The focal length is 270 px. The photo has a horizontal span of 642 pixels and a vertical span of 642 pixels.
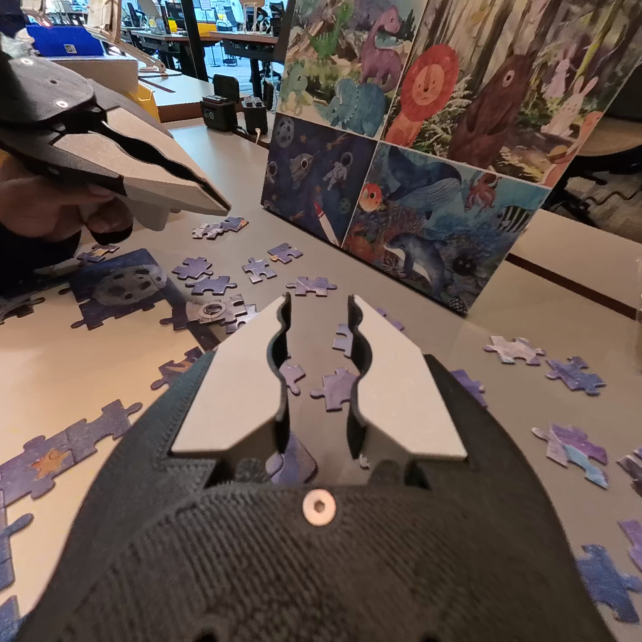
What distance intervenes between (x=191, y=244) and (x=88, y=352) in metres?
0.16

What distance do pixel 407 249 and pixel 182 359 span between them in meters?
0.23

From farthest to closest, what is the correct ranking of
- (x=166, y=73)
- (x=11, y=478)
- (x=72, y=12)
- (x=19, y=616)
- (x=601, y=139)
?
(x=72, y=12) > (x=166, y=73) > (x=601, y=139) > (x=11, y=478) > (x=19, y=616)

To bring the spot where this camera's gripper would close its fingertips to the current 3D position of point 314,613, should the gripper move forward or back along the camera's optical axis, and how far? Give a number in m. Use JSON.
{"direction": "back", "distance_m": 0.114}

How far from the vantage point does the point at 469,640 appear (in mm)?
37

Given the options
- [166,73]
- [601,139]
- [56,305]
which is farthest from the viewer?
[166,73]

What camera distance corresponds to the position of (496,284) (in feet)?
0.94

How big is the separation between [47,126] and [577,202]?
7.837 ft

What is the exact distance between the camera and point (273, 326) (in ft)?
0.35

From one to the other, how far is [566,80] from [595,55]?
1.5cm

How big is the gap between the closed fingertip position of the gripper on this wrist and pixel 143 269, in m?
0.23

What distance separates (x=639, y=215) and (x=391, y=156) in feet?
9.41

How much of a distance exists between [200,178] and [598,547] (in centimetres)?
32.8

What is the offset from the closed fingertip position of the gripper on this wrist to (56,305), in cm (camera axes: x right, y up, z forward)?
(-24.0, 0.0, 9.1)

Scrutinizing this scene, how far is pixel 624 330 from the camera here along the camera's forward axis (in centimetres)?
24.6

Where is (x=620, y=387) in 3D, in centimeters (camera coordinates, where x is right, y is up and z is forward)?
(22.9, -5.1, 20.6)

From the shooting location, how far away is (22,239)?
22.2 centimetres

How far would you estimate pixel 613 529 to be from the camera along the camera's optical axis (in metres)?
0.15

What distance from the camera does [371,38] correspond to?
24.3cm

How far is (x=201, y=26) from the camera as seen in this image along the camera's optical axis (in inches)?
125.87

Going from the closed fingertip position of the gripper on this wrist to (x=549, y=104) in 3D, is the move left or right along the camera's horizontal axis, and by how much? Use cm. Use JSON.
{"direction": "right", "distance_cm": 15.6}

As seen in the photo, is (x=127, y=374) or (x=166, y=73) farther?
(x=166, y=73)

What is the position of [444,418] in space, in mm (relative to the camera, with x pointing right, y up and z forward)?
(33, -26, 71)

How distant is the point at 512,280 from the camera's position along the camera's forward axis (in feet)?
0.95

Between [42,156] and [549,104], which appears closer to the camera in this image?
[42,156]

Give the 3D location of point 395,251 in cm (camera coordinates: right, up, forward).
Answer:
(7.6, 7.1, 27.5)

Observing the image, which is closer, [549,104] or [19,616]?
[19,616]
